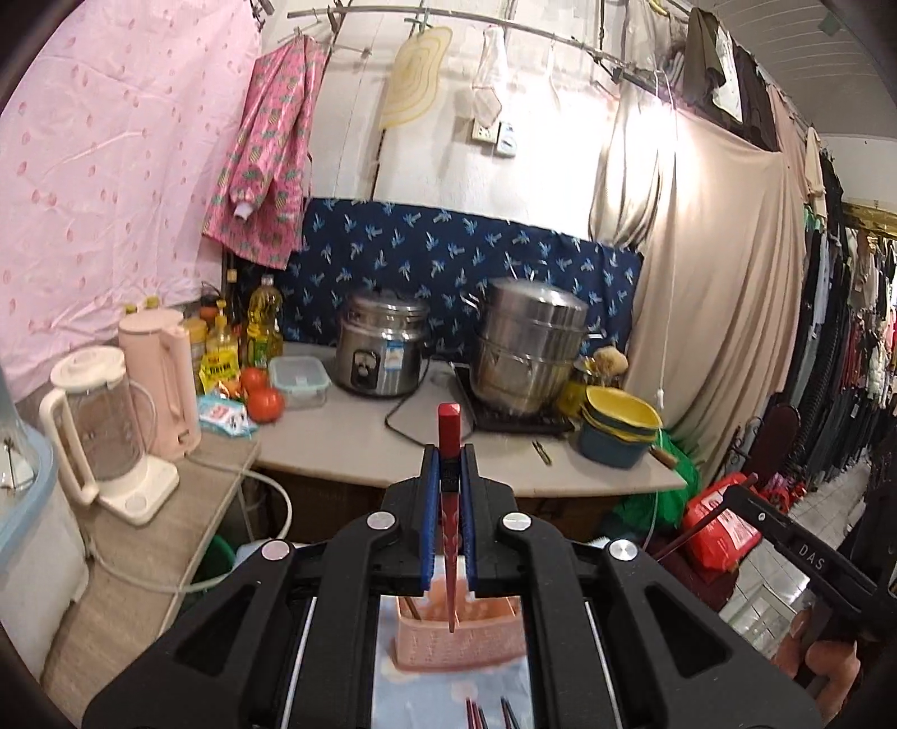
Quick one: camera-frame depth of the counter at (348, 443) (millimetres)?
Close to 703 millimetres.

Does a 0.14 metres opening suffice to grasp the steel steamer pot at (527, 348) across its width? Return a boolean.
False

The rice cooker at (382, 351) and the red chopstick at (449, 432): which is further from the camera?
I'd go with the rice cooker.

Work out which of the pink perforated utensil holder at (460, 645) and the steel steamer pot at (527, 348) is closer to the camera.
Pretty sure it's the pink perforated utensil holder.

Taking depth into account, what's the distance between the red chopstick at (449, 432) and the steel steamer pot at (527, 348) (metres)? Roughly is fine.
roughly 0.70 metres

